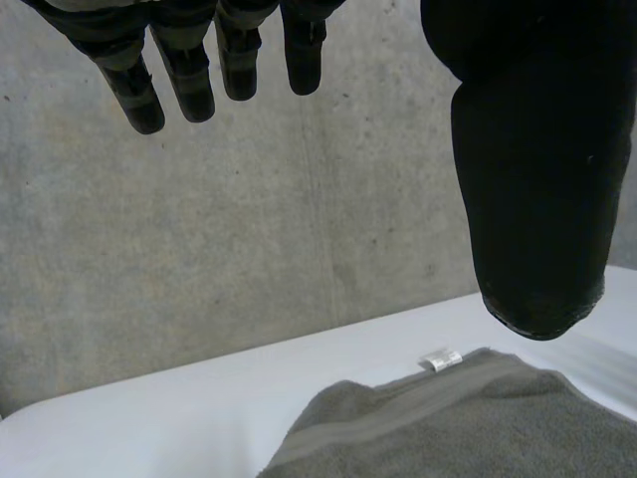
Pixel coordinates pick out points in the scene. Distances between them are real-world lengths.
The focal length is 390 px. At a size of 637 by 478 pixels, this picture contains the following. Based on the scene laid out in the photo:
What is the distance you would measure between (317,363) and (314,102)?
44.8cm

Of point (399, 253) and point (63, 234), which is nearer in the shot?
point (63, 234)

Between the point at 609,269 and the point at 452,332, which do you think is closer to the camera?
the point at 452,332

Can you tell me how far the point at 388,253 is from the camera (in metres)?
0.769

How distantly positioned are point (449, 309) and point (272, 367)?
367mm

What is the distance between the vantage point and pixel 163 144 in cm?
63.3

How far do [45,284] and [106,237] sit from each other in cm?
11.8

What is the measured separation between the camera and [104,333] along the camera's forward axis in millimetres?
650

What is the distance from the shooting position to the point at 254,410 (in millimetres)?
528

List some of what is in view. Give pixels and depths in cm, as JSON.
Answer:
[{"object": "towel", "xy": [468, 428], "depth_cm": 41.1}]

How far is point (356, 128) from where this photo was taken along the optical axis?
2.346 ft

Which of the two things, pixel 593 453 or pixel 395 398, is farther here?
pixel 395 398

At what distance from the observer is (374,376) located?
56.9 cm

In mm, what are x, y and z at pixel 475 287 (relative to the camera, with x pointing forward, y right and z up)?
(833, 333, -96)

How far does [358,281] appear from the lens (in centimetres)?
76.1

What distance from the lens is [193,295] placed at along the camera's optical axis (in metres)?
0.681

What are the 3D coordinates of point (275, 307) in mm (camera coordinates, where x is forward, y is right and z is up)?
(723, -82, -120)

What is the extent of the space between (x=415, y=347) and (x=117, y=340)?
499 mm
